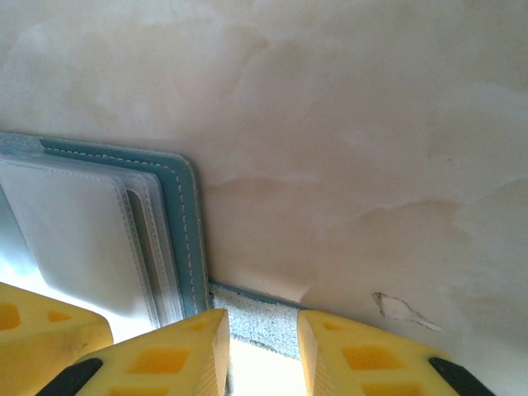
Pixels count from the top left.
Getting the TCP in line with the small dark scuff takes 3 cm to the right and 1 cm up.
